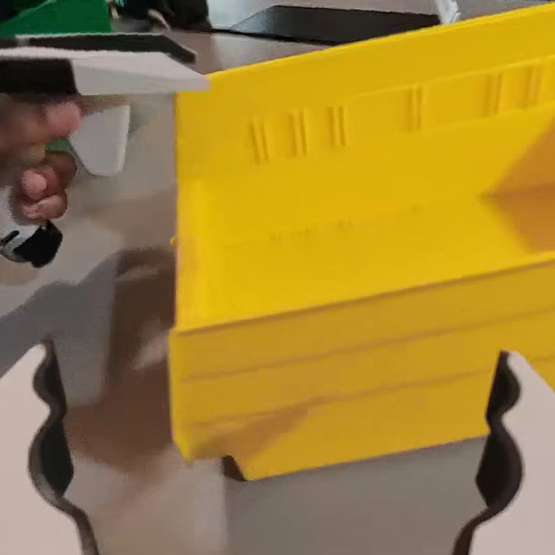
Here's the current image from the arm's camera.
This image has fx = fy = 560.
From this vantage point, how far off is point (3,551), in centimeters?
7.0
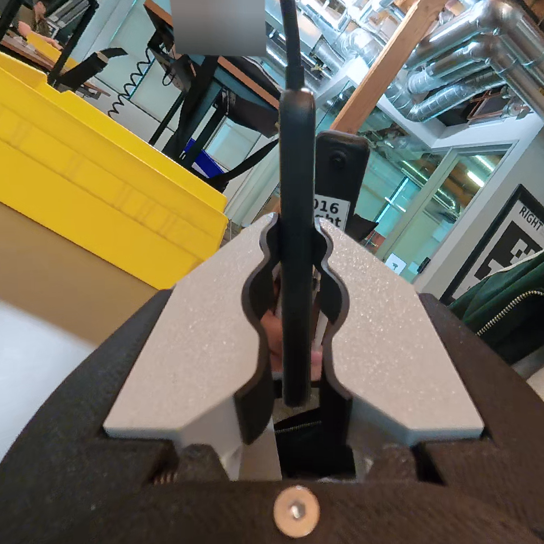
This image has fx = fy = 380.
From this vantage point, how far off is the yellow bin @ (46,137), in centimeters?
33.6
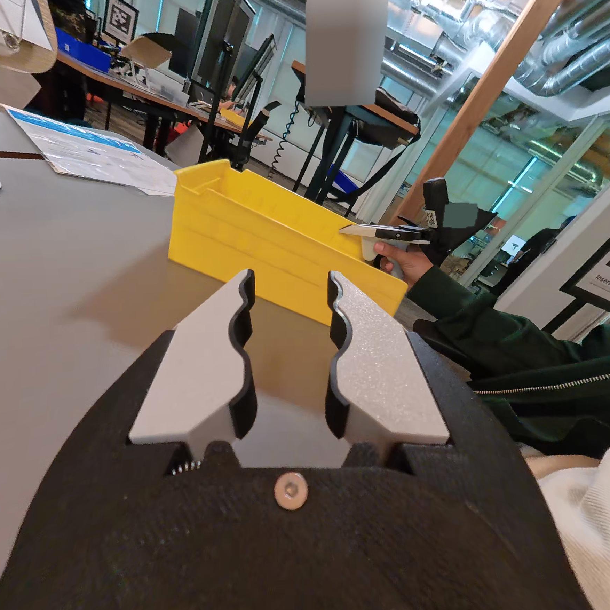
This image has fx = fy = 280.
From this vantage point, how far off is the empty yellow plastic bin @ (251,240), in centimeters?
30.5
